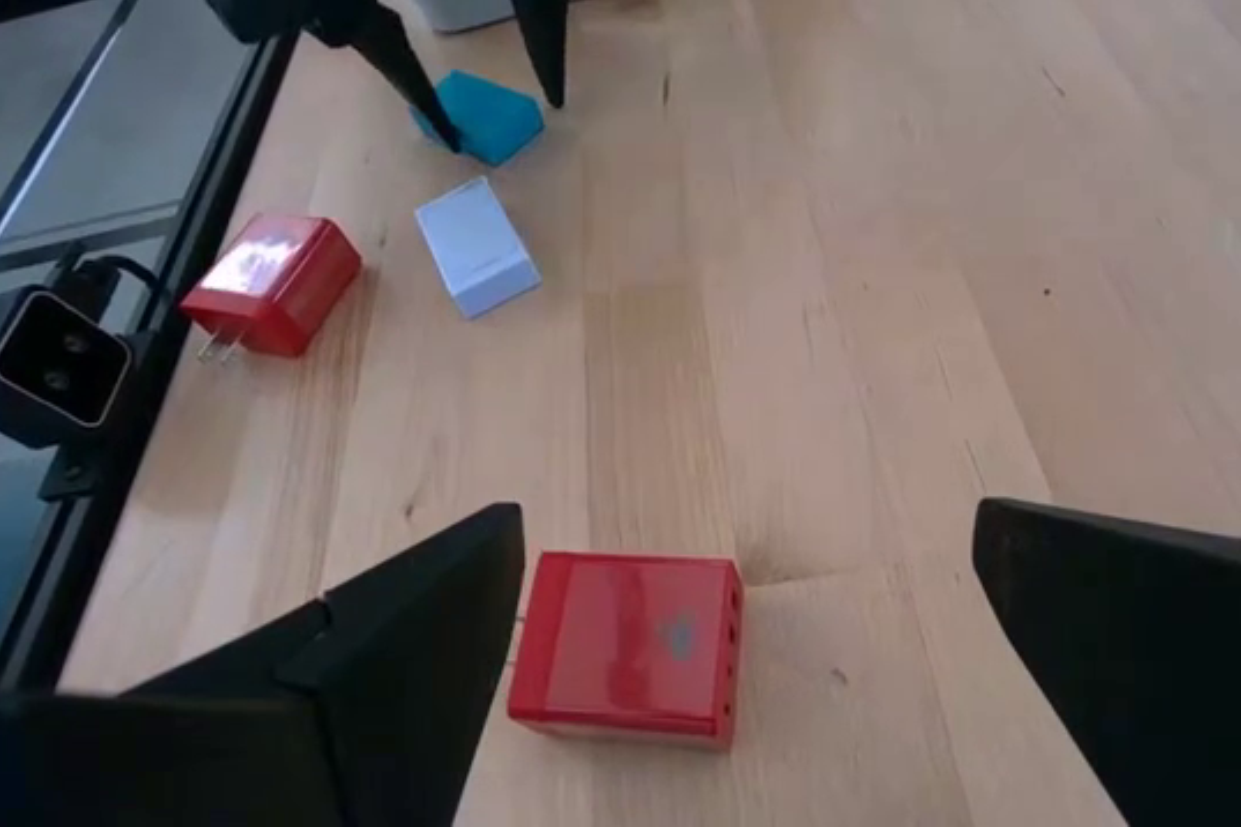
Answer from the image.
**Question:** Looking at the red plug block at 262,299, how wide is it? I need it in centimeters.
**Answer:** 6.8 centimeters.

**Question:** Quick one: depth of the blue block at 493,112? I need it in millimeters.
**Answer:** 358 millimeters.

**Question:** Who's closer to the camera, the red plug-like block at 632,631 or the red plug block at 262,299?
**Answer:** The red plug-like block.

